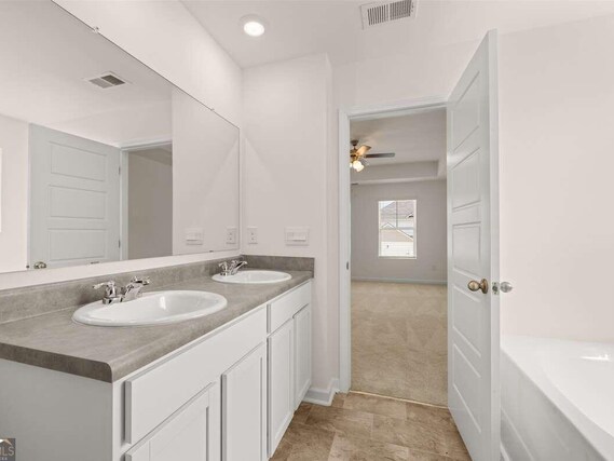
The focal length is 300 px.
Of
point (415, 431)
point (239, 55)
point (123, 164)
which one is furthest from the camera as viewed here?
point (239, 55)

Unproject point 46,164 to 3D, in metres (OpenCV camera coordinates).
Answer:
(-0.91, -0.23, 1.01)

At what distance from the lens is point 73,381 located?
67cm

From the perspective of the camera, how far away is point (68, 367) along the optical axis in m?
0.65

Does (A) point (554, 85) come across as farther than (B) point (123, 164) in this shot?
Yes

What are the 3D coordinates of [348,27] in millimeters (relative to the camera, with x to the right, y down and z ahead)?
(249, -1255, 1874)

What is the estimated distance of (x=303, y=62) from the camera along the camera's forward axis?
2143 millimetres

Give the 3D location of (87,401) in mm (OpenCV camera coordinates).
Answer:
(-497, 386, 657)

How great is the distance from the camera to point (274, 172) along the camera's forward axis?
2190mm

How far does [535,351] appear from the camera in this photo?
5.59 ft

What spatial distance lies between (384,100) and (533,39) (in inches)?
35.5

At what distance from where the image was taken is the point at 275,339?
1.47 metres

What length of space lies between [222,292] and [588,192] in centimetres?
213

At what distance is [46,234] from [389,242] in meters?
6.71

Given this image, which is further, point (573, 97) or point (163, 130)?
point (573, 97)

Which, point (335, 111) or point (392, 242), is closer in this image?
point (335, 111)

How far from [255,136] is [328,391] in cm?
188

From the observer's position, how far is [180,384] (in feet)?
2.73

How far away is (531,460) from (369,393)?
1018 millimetres

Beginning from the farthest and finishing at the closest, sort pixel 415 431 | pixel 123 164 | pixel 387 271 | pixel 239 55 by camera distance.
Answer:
pixel 387 271
pixel 239 55
pixel 415 431
pixel 123 164

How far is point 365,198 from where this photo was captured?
7.08 metres

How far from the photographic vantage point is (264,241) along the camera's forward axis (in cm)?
221

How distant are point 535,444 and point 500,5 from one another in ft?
7.13
